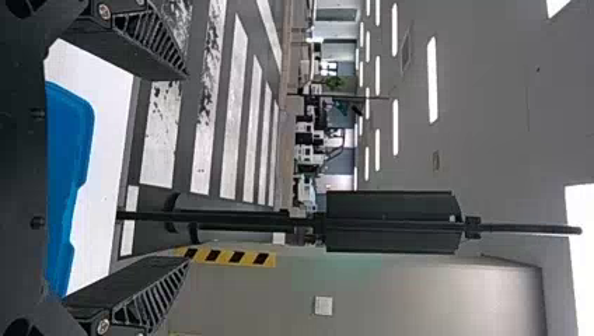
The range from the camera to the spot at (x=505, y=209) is 259 cm.
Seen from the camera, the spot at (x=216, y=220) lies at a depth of 167 cm.
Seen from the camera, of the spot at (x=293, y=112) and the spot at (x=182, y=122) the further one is the spot at (x=293, y=112).
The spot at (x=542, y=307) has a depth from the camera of 215 cm.
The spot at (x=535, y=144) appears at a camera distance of 228 cm.
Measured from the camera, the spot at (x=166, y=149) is 218 cm away.
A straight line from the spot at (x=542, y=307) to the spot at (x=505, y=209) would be 78 cm long.
